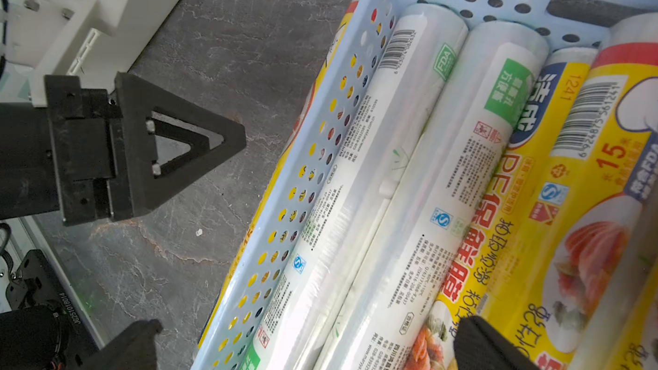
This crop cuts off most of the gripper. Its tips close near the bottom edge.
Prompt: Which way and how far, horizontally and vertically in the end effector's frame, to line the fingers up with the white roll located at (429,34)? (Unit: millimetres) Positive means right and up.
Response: 81, 69

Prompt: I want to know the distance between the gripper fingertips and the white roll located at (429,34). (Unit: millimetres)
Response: 192

